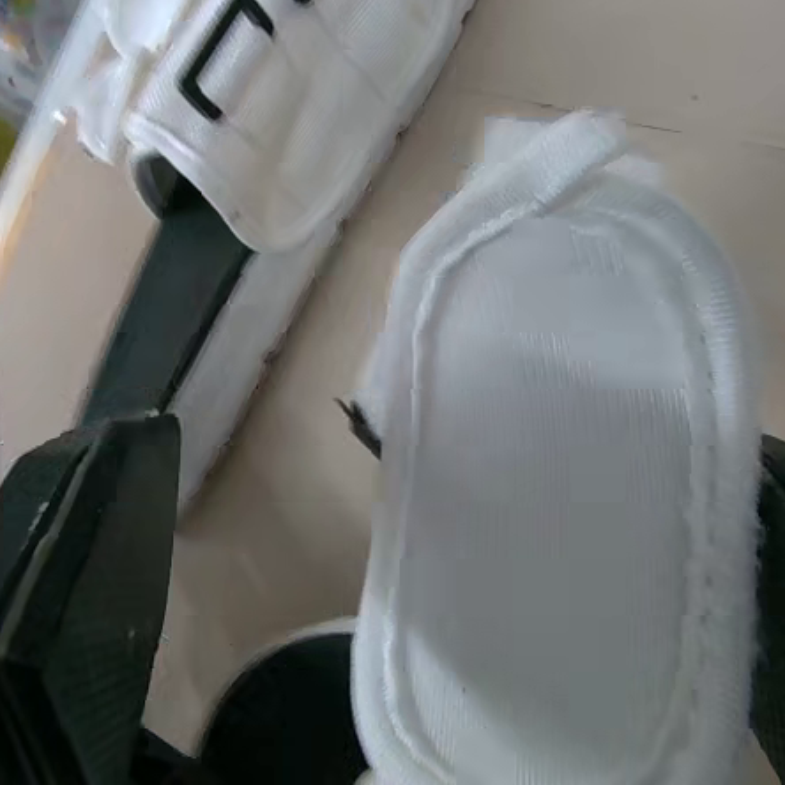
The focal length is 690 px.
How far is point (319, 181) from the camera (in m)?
0.223
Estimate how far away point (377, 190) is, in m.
0.241
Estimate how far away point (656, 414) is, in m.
0.078
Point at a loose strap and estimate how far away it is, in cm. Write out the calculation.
Pixel: (573, 609)
Opposite edges: (381, 446), (759, 454)
Size in pixels = √((759 - 381)² + (454 - 446)²) = 378 px
True size ≈ 4.8 cm
Distance = focal length × true size / size in pixels = 690 × 4.8 / 378 = 8.8 cm
